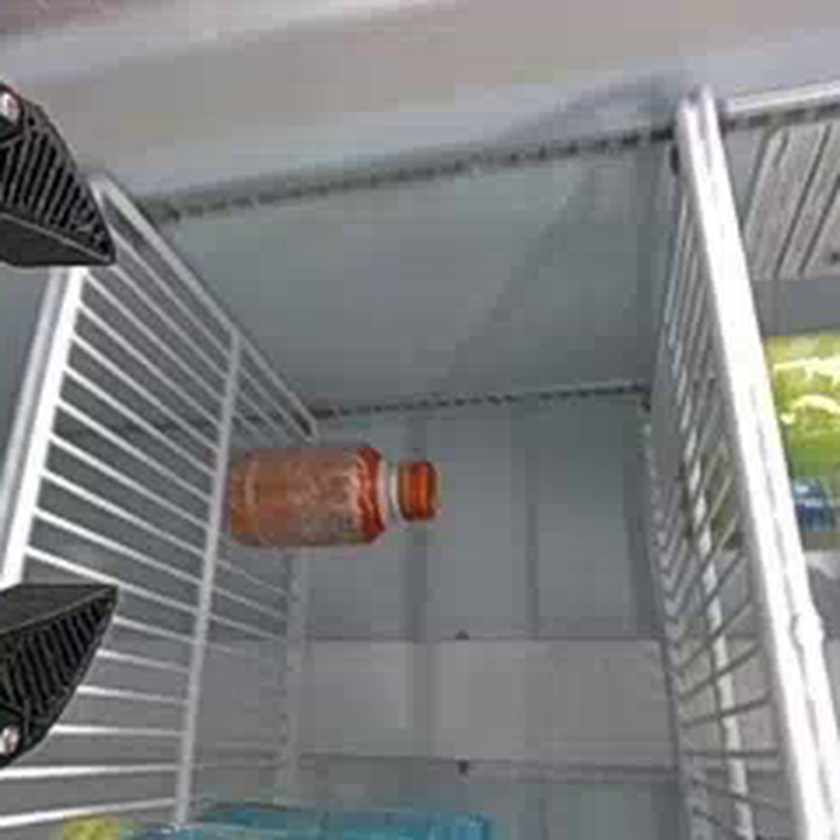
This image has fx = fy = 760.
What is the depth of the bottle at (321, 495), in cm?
47.2
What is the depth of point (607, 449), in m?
0.616
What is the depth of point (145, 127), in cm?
35.8
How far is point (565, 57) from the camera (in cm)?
31.5
